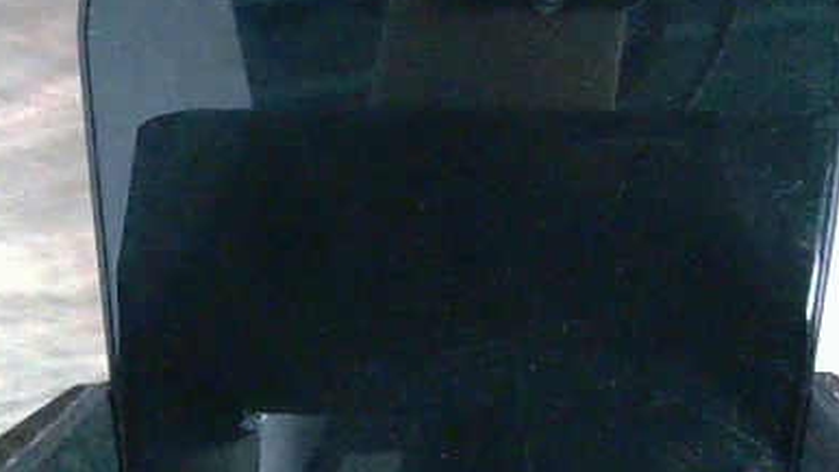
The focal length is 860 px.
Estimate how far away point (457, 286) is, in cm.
8.2
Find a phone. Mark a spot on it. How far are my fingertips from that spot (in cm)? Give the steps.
Where the fingertips would meet: pixel (455, 428), depth ≈ 9.5 cm
Phone: pixel (468, 181), depth ≈ 7.9 cm
Ahead = object depth - fingertip depth = 7.9 - 9.5 = -1.6 cm
Right of the fingertips ≈ 0.1 cm
Down from the fingertips ≈ -2.9 cm
Straight-line distance = √(ahead² + right² + down²) = √((-1.6)² + 0.1² + (-2.9)²) = 3.3 cm
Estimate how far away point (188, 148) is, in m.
0.079
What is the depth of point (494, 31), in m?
0.076
